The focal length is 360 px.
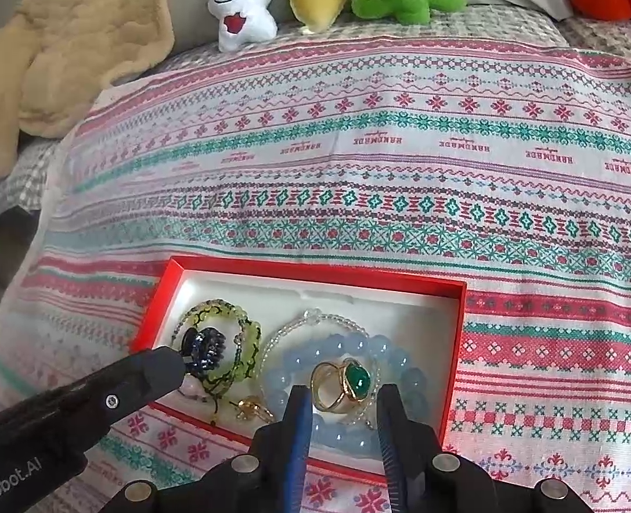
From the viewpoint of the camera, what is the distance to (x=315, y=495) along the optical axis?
15.9 cm

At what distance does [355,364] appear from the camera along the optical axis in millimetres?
157

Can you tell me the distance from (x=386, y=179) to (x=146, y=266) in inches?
8.39

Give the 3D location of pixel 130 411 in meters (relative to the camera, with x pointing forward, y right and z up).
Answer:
(0.114, -0.072, -0.055)

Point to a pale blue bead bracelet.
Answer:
(343, 349)

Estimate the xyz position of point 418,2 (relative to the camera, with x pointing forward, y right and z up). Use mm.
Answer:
(402, 134, 371)

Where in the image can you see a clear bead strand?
(312, 320)

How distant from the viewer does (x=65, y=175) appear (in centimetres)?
54.7

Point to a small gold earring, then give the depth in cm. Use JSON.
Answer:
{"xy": [251, 407], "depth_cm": 16.6}

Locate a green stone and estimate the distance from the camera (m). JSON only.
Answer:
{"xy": [359, 381], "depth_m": 0.153}

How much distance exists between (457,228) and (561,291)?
7.7 cm

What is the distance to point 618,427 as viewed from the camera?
0.394 feet

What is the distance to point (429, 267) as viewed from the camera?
0.206m

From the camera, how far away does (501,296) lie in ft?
0.621

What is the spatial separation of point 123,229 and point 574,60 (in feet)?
1.583

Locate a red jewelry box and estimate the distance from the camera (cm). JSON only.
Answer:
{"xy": [451, 349], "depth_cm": 14.7}

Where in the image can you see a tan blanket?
(82,24)

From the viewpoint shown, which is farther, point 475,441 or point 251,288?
point 251,288

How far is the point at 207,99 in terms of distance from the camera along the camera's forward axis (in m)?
0.391

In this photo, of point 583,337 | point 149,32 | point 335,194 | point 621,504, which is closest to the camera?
point 621,504

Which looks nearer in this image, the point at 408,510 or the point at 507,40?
the point at 408,510

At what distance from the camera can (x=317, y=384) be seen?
161 millimetres

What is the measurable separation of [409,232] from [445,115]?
0.128m
